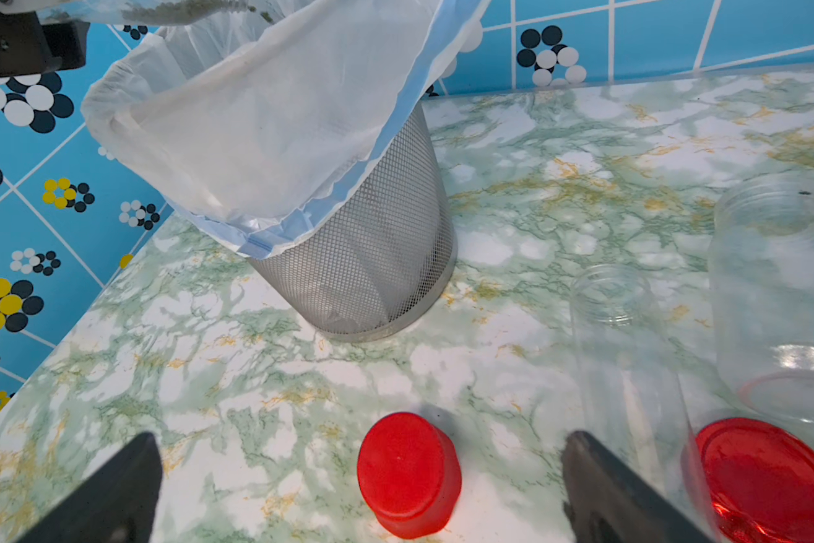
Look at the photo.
To get the wider jar near (800, 292) sliding away from the slimmer jar near (626, 369), which side of it do I hit, right or left, camera view?
a: left
b: right
=> a
Would moving the slimmer jar near (626, 369) rightward in the camera view bring it horizontally closer to the wider jar near (800, 292)?
a: yes
b: no
=> a
